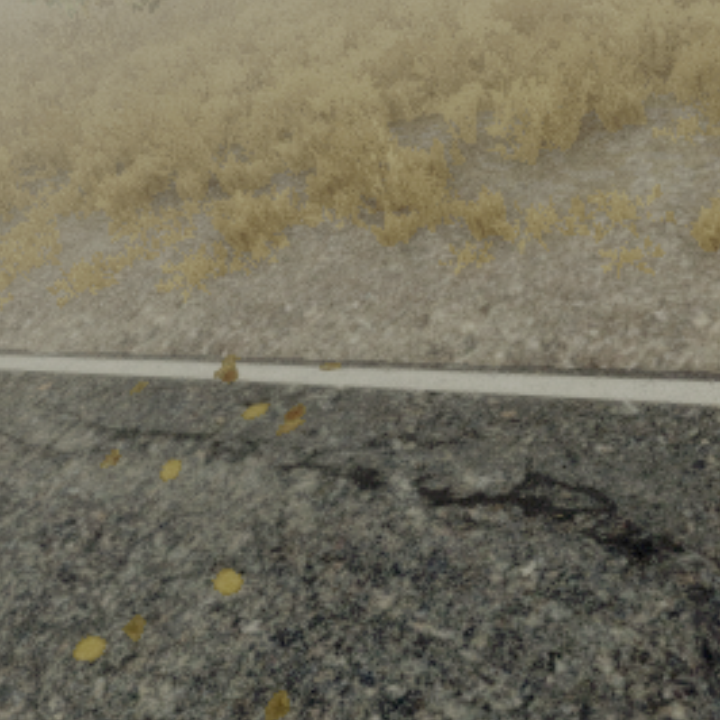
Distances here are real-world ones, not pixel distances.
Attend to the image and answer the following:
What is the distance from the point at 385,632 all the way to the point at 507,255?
9.46ft

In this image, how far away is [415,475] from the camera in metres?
4.31

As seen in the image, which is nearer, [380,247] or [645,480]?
[645,480]

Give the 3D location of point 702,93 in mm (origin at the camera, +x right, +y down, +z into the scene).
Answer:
(2715, -2142, 6706)

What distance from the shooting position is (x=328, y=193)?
7102mm

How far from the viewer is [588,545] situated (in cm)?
371

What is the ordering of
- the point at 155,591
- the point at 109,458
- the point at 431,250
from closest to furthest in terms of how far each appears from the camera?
the point at 155,591 → the point at 109,458 → the point at 431,250

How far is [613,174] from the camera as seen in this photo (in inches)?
241

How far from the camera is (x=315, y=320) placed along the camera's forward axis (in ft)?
19.3

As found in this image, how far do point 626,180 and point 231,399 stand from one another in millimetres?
3124

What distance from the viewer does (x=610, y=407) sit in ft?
14.0

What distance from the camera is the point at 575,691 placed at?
3.28 meters

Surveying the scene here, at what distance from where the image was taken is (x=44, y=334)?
6959mm

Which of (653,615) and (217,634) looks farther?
(217,634)

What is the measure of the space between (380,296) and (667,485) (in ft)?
8.42

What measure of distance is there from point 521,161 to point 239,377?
2.80 metres

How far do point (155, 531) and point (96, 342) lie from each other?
245 cm

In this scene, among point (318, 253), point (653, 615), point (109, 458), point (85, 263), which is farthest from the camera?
point (85, 263)

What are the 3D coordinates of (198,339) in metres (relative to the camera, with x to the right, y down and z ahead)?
(-1.15, -0.18, 6.15)

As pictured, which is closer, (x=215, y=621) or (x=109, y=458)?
(x=215, y=621)

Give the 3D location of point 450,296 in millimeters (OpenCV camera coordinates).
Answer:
(579, -447, 5649)

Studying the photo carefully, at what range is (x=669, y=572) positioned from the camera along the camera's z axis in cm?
351

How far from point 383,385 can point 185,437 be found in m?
1.18
